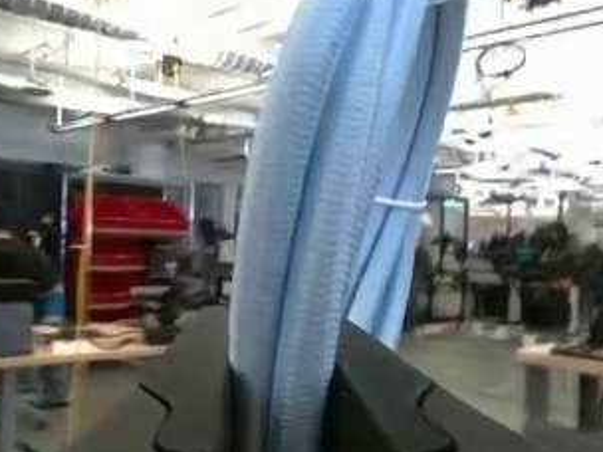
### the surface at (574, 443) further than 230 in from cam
No.

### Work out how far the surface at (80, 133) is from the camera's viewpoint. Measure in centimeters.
497.4 cm from the camera.

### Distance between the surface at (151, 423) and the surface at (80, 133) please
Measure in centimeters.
528.2 cm or so.

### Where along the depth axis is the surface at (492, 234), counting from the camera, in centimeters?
Looks like 475.7 cm.

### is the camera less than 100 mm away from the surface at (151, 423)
Yes.

